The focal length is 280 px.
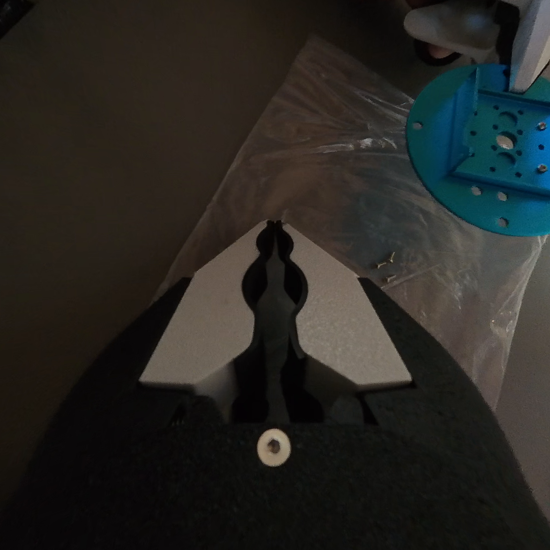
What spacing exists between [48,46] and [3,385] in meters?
0.18

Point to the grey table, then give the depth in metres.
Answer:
(89, 136), 0.150 metres

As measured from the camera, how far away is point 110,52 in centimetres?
15.9

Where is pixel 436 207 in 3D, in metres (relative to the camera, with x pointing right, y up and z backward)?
(0.097, 0.041, -0.164)

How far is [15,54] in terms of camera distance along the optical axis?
152 mm

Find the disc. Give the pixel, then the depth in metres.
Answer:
(487, 216), 0.105 metres

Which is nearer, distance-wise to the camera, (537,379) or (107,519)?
(107,519)

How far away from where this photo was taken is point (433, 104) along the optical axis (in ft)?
0.37

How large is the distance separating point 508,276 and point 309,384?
156mm

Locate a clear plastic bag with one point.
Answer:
(324, 154)

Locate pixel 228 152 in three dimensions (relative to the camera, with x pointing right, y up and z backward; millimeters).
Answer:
(-27, 71, -157)

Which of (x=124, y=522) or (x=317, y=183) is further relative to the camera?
(x=317, y=183)

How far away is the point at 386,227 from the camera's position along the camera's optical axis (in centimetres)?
15.9

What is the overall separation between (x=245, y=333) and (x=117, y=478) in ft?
0.12

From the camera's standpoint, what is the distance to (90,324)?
0.445 feet

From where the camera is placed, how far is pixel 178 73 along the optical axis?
0.529 ft

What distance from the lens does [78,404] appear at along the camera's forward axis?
6.3cm

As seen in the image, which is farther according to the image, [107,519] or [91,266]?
[91,266]

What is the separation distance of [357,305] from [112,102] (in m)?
0.17

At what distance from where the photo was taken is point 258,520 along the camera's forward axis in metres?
0.04
